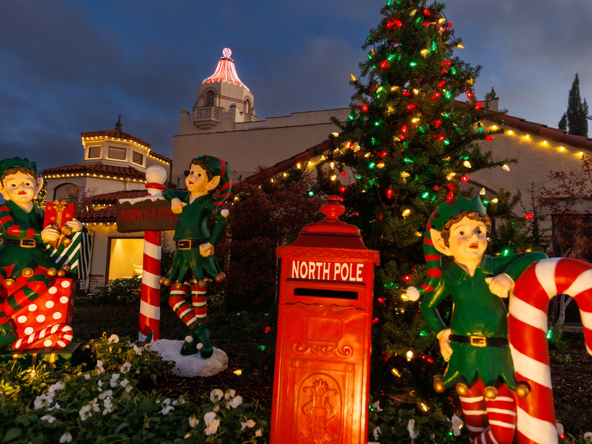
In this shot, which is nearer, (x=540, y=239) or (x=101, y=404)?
(x=101, y=404)

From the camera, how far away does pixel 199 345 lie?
415 cm

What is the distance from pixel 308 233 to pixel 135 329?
561 cm

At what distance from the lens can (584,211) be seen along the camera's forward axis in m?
8.08

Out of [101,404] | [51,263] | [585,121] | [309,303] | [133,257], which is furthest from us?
[585,121]

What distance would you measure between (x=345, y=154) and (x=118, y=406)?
3.22 metres

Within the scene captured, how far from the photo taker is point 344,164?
13.9 feet

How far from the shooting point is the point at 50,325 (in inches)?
143

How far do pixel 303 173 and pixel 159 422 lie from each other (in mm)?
6483

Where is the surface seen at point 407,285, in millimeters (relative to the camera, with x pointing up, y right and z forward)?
(-552, 943, 3217)

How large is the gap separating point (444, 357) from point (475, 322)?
10.8 inches

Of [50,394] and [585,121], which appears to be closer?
[50,394]

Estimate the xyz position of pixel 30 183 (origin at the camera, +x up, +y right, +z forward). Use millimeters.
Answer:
(397, -2766, 3667)

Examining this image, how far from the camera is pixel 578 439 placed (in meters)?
2.87

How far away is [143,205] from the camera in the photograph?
4683 mm

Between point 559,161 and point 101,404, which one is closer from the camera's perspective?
point 101,404

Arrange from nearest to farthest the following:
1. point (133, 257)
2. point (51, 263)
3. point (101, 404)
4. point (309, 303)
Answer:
1. point (309, 303)
2. point (101, 404)
3. point (51, 263)
4. point (133, 257)

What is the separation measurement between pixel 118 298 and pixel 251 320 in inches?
206

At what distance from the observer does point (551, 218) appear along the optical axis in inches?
320

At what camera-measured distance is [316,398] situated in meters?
2.15

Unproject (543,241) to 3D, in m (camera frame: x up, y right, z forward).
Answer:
(-0.40, 4.79, 7.50)

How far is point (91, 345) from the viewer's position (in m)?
4.02

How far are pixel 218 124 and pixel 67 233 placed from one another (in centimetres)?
1709
